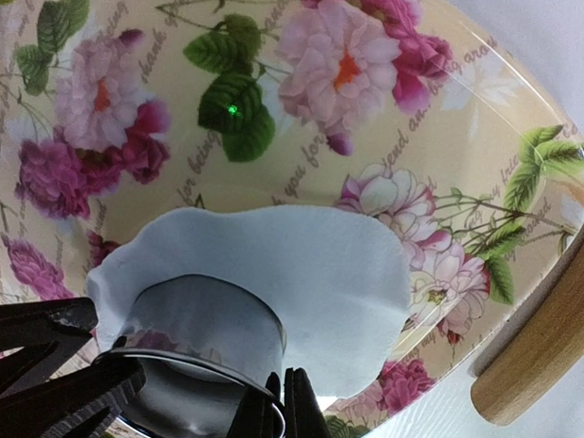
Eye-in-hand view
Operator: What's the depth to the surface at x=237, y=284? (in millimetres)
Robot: About 95 mm from the camera.
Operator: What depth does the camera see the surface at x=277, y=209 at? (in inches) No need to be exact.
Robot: Depth: 3 in.
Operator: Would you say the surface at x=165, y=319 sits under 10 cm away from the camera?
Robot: Yes.
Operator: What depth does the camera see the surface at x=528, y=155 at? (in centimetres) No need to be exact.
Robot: Close to 8 cm.
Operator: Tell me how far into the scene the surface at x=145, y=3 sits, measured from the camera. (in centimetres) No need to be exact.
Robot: Its depth is about 6 cm.
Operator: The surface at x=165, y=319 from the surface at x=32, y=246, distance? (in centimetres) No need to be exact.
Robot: My estimate is 7 cm.
